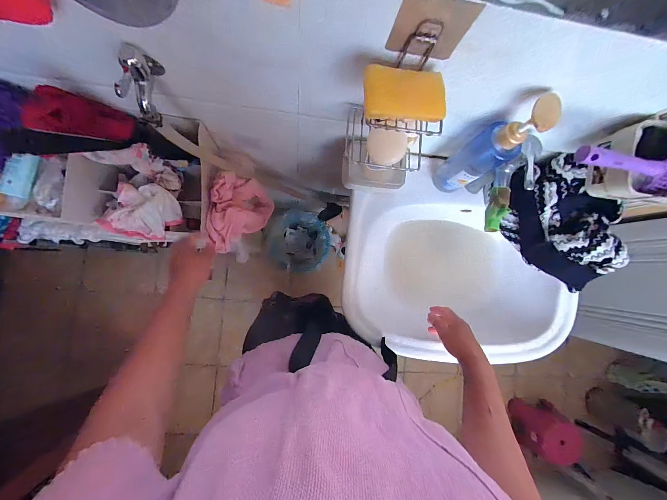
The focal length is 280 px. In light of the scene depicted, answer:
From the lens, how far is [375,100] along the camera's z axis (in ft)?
1.090

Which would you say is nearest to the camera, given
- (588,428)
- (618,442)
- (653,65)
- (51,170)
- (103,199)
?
(653,65)

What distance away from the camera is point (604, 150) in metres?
0.456

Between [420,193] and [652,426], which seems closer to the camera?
[420,193]

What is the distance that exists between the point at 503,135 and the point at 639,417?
213.2 cm

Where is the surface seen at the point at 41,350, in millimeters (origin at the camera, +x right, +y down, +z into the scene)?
(-1396, 481, 1339)

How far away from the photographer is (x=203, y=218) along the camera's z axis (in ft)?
2.050

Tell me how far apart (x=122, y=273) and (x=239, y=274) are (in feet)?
2.097

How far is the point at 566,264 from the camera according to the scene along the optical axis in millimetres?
633

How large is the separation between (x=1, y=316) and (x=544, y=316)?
2043 mm

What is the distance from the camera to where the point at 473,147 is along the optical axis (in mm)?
502

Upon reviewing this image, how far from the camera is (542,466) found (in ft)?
4.650

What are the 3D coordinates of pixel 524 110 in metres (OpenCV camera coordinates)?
(0.287, -0.209, 0.421)

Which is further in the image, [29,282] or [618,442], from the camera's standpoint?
[618,442]

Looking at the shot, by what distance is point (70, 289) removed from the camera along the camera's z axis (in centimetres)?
134.3

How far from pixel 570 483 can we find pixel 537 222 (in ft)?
4.986

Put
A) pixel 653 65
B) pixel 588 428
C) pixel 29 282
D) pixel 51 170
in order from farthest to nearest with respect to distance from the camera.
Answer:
pixel 588 428, pixel 29 282, pixel 51 170, pixel 653 65

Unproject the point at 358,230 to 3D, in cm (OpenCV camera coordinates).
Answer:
(5.5, -4.3, 59.9)

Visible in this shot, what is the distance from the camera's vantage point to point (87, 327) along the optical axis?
143.6 centimetres

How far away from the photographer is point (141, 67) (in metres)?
0.375

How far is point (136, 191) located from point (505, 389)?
2.023 meters

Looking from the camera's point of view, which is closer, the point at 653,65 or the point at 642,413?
the point at 653,65

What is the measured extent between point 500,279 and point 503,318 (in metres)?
0.098
